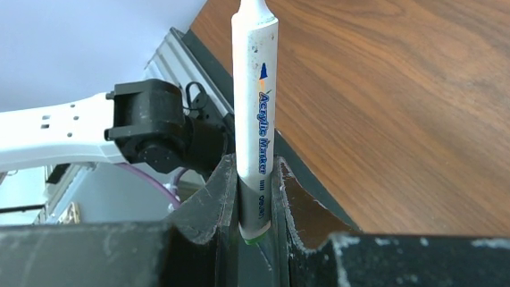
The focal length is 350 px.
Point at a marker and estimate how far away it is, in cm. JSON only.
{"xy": [255, 24], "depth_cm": 9.2}
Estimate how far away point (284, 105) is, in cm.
42.0
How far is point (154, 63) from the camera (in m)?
0.657
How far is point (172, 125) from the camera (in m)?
0.356
